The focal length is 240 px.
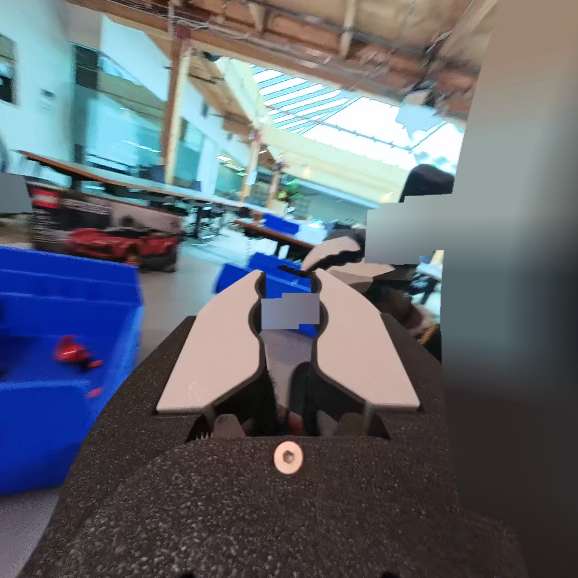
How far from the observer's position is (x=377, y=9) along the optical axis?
2.832 metres

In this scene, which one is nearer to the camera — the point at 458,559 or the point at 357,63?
the point at 458,559

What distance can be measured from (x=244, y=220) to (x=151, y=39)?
15.652 ft

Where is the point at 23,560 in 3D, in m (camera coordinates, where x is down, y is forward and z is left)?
(0.154, 0.138, 0.150)

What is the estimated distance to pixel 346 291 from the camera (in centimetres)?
10.7

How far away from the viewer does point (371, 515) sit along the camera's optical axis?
4.2cm

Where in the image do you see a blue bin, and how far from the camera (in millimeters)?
(47,297), 281 millimeters

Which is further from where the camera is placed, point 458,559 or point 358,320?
point 358,320

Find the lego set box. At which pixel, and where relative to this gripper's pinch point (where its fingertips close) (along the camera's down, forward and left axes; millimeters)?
(103, 225), offset (-125, 364, 389)

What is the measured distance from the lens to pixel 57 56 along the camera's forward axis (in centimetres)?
371.2

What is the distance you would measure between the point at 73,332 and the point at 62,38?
608.2 centimetres

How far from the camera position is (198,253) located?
3325 millimetres

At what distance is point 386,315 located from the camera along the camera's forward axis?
0.093m

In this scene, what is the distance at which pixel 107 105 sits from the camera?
4146 mm

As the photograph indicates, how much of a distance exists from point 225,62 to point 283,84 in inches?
42.55

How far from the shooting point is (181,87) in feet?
12.575

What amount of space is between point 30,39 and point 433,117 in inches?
224.24

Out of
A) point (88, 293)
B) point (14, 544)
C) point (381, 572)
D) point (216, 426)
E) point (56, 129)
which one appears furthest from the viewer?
point (56, 129)

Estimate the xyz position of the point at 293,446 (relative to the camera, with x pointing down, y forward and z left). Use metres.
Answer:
(0.034, 0.052, -0.001)
